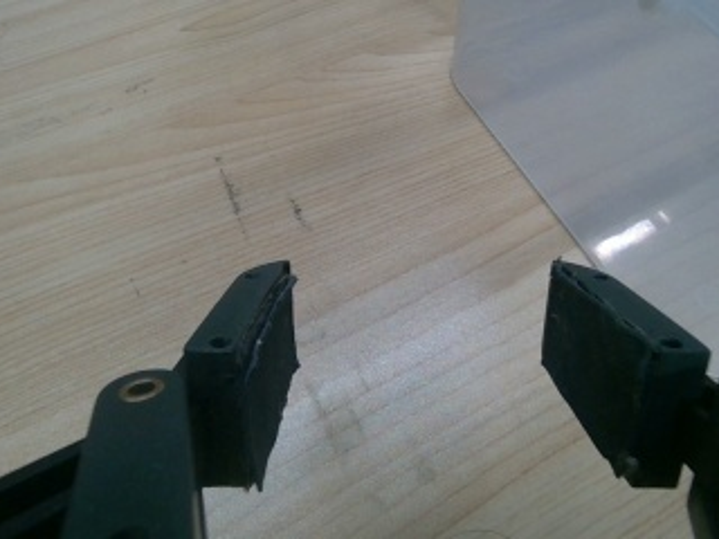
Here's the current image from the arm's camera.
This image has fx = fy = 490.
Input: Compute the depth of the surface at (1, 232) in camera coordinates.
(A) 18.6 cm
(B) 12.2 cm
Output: (A) 18.6 cm
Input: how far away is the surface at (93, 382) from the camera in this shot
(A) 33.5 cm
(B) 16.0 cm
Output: (B) 16.0 cm
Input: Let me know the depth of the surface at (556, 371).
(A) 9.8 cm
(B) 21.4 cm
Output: (A) 9.8 cm
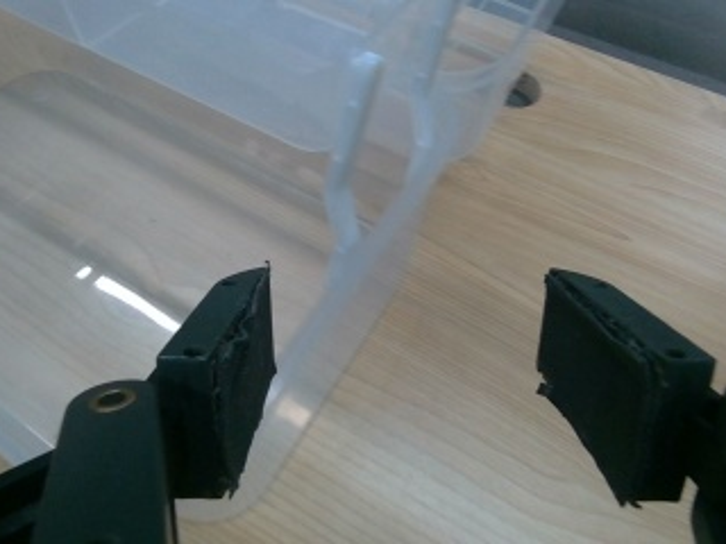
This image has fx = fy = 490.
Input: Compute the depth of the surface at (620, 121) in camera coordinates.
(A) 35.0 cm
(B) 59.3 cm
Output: (A) 35.0 cm
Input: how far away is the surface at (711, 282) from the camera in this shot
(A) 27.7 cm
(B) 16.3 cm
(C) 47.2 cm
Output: (A) 27.7 cm
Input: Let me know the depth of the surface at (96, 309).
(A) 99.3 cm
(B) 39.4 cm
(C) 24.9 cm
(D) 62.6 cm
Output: (C) 24.9 cm
